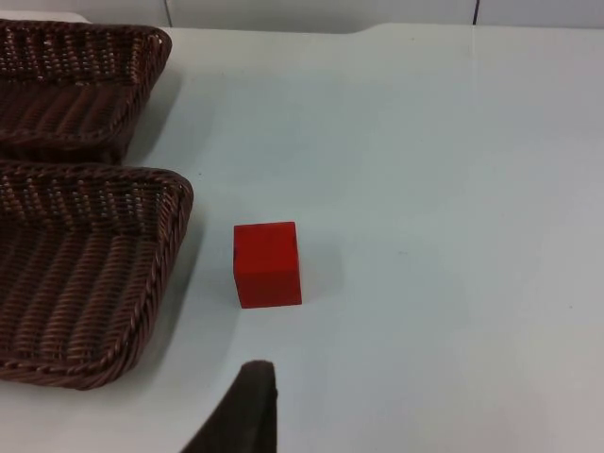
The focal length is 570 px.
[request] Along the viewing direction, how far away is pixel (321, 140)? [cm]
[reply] 59.7 cm
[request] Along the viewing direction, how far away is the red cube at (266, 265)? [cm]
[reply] 43.2 cm
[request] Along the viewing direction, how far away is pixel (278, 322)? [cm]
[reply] 45.7 cm
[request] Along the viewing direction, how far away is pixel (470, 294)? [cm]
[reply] 46.4 cm
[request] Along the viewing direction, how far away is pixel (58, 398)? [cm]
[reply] 42.5 cm
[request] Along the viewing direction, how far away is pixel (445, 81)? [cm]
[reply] 65.0 cm
